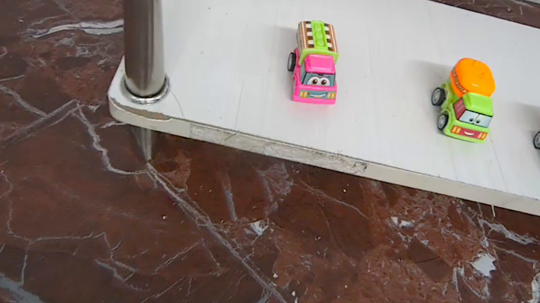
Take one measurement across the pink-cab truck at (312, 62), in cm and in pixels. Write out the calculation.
True size ≈ 5.4 cm
Edges: (311, 103), (314, 21)
Size in pixels = √((314 − 311)² + (103 − 21)²) = 82 px
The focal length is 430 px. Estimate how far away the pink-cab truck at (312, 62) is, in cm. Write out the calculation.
Distance = focal length × true size ÷ size in pixels = 430 × 5.4 ÷ 82 = 28.3 cm
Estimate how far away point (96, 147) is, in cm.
31.6
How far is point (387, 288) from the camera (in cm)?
29.2
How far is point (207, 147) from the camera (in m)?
0.335
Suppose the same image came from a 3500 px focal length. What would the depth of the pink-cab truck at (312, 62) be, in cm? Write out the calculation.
Distance = focal length × true size ÷ size in pixels = 3500 × 5.4 ÷ 82 = 230.5 cm
